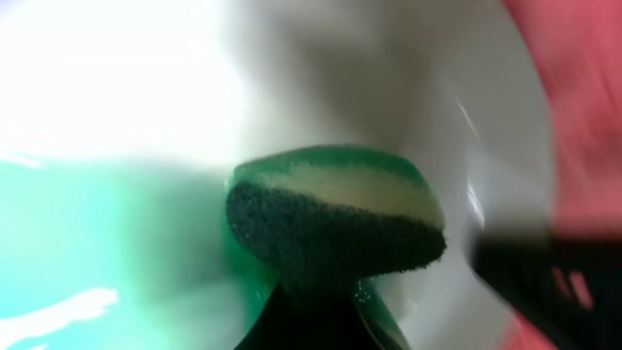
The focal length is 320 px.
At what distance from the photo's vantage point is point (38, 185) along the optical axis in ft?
0.207

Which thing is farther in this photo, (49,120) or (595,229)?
(595,229)

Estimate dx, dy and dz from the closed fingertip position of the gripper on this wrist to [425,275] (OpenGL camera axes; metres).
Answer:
(0.042, -0.002, -0.018)

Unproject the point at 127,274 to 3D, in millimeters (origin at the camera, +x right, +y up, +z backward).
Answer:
(-44, -24, -75)

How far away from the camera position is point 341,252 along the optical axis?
0.089 metres

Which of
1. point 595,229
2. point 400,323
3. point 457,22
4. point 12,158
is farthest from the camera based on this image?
point 595,229

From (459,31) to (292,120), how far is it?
0.052 m

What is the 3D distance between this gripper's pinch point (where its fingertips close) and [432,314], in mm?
58

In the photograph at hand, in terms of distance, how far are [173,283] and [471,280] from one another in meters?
0.107

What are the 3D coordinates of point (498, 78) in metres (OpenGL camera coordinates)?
(0.056, 0.029, -0.094)

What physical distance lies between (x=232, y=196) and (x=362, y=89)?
4.2cm

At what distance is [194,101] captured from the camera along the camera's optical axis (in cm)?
6.8

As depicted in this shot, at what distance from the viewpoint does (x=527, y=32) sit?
95 millimetres

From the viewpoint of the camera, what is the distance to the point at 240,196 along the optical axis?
78 mm

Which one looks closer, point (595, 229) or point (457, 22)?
point (457, 22)

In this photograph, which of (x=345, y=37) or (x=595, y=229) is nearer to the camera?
(x=345, y=37)

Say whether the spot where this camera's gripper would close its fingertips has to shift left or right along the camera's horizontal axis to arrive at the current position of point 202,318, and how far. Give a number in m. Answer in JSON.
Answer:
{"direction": "left", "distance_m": 0.029}

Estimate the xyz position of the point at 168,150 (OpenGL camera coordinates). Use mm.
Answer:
(-32, 6, -70)

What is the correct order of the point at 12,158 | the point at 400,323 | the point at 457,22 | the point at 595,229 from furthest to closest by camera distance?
the point at 595,229
the point at 400,323
the point at 457,22
the point at 12,158

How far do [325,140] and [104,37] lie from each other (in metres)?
0.051

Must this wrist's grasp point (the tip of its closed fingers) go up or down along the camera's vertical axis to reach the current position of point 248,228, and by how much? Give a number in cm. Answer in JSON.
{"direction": "up", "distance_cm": 2.0}

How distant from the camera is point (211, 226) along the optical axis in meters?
0.079

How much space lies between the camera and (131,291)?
0.077 m

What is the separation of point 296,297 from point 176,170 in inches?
1.64

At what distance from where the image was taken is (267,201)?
0.080 m

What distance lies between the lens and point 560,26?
9.9 centimetres
